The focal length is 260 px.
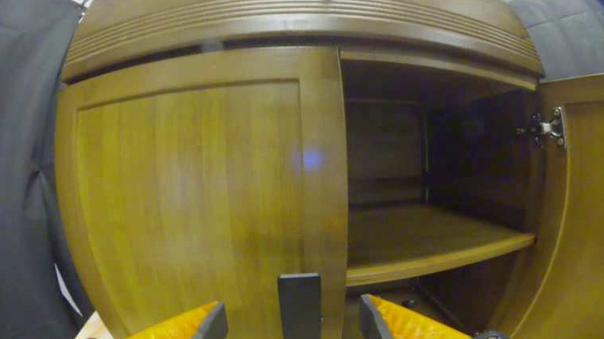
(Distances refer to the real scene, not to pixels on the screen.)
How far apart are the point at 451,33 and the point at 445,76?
58 mm

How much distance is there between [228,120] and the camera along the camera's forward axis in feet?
0.62

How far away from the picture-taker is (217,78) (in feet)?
0.61

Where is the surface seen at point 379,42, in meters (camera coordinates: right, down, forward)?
(0.071, -0.131, 0.197)

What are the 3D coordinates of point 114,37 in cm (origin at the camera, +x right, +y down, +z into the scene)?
(-18.4, -15.4, 17.1)

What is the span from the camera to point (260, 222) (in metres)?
0.20

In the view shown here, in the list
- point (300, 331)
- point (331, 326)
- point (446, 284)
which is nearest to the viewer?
point (300, 331)

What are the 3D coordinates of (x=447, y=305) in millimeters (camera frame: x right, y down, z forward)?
(323, 327, 414)

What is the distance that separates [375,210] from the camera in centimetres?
50.8

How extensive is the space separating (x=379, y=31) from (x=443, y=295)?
1.896 ft

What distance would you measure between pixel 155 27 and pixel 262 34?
0.11 metres

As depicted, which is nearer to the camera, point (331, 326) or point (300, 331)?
point (300, 331)

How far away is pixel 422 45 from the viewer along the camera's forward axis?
196 mm

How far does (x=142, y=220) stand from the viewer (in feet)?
0.61

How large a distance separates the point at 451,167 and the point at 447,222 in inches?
6.07

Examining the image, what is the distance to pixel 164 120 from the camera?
0.602 feet

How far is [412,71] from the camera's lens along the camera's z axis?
23.2 cm

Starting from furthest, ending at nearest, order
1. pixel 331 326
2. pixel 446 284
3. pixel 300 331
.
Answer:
1. pixel 446 284
2. pixel 331 326
3. pixel 300 331

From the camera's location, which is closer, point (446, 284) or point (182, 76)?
point (182, 76)

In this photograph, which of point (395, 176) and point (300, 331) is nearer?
point (300, 331)

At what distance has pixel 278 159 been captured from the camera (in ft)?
0.64

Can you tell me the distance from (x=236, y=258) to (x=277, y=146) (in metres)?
0.11

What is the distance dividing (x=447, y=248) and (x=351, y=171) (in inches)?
12.84
